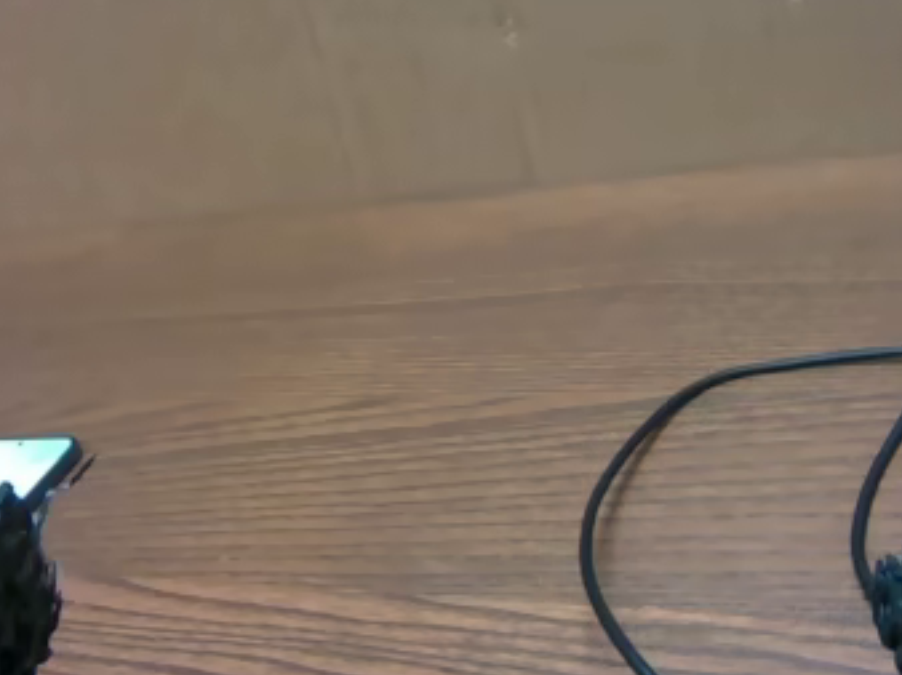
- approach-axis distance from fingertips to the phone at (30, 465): 27.8 cm
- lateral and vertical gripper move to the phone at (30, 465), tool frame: 23.8 cm to the left, then 22.6 cm down
